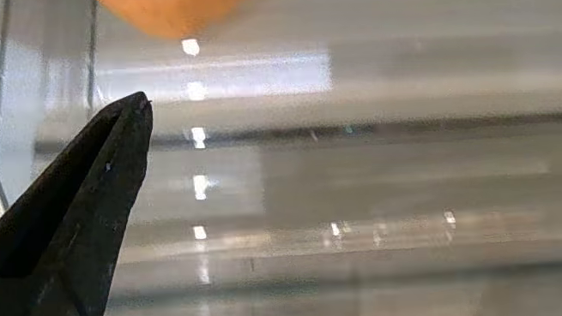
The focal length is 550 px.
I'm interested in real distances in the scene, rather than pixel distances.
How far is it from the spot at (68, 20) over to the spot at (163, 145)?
Roughly 8.6 cm.
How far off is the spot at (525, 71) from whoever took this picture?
Roughly 29.3 cm.
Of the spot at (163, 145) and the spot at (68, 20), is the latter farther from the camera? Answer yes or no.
No.
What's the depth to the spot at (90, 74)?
Roughly 28.9 cm.
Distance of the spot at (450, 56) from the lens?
Roughly 29.1 cm.
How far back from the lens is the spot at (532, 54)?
Roughly 29.1 cm.
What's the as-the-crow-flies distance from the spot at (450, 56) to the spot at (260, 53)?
Roughly 10.1 cm.
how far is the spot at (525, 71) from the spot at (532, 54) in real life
Roughly 1.0 cm.
